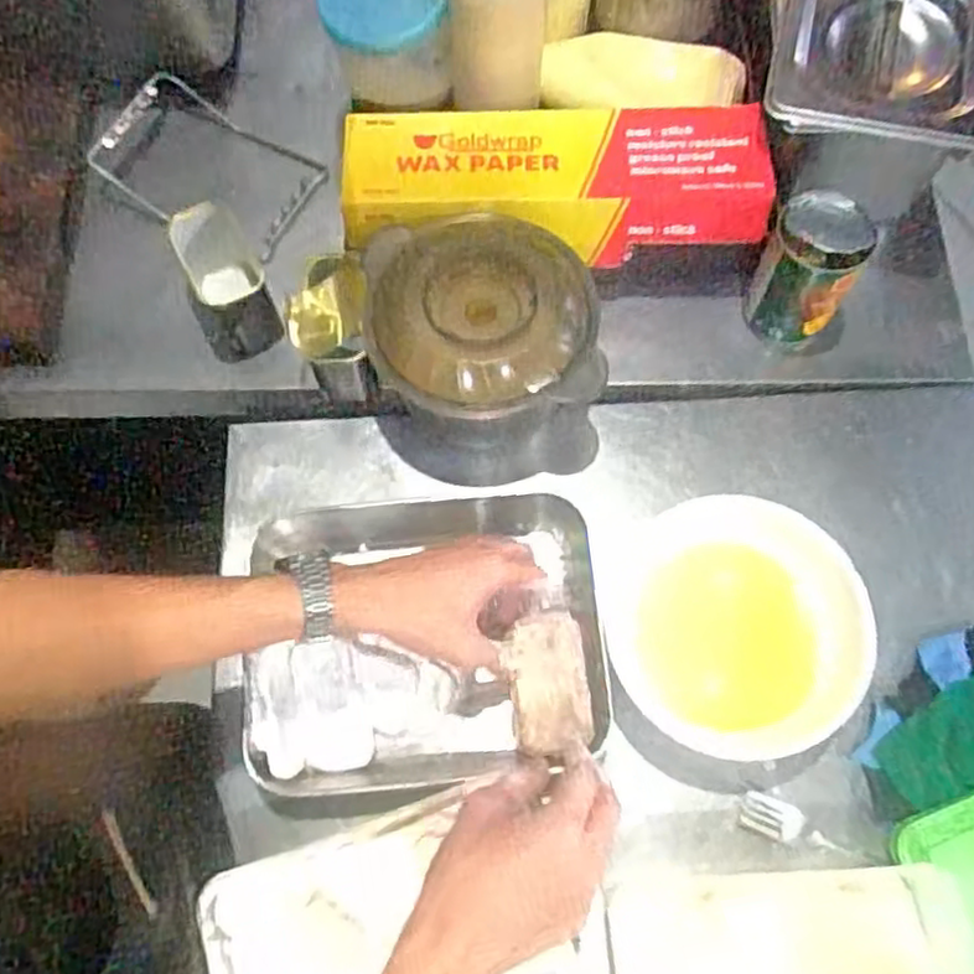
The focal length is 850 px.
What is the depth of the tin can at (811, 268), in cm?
69.0
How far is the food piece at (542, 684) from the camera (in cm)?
59.5
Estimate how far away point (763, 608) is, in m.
0.555
